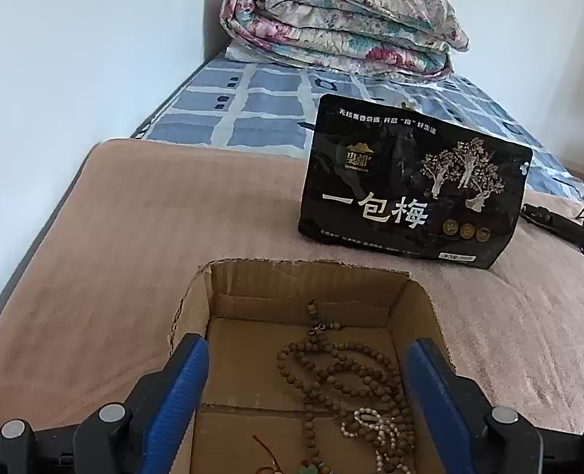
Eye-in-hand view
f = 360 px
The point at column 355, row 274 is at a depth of 11 inches.
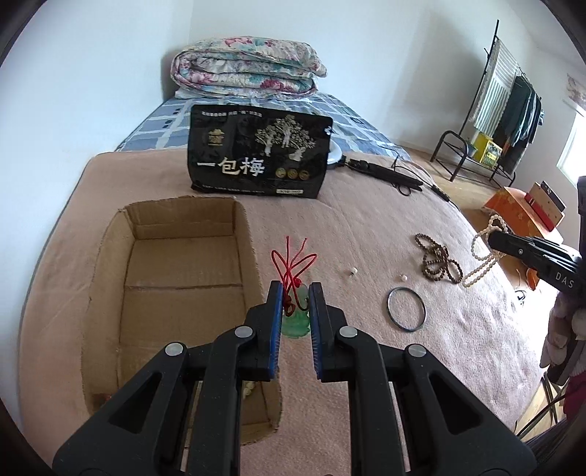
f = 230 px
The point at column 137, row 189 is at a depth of 14 inches.
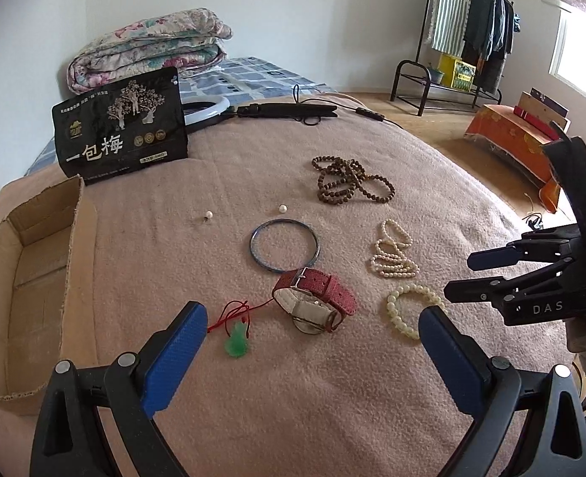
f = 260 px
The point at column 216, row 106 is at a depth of 19 inches.
